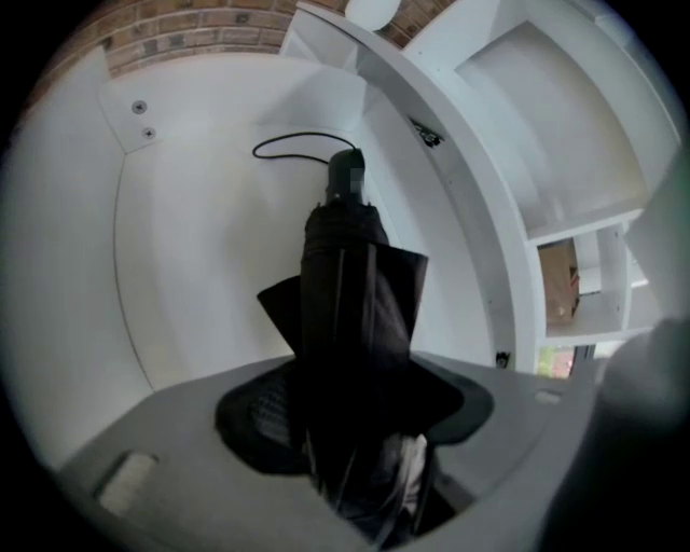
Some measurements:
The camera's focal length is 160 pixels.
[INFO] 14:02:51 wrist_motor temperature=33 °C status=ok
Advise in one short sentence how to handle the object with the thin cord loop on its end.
Grip it firmly around its body and keep the cord loop from snagging.
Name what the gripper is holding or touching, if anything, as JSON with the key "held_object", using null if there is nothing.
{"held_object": "folded black umbrella"}
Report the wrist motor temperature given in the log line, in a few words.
33 °C
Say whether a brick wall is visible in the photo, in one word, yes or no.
Yes
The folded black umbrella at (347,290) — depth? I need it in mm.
Around 73 mm
